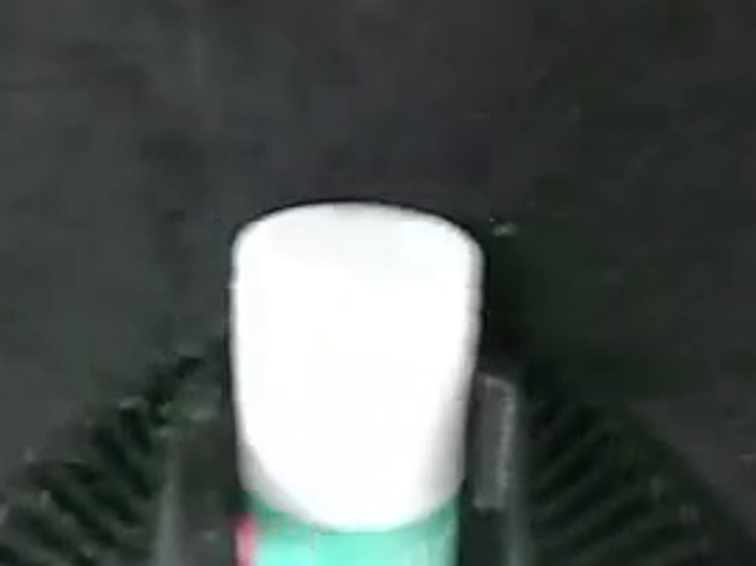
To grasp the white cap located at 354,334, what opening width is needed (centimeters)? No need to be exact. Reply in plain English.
The width of the white cap located at 354,334 is 2 centimeters.
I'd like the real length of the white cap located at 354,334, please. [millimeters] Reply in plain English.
The true length of the white cap located at 354,334, not its pixel size, is 30 millimeters.
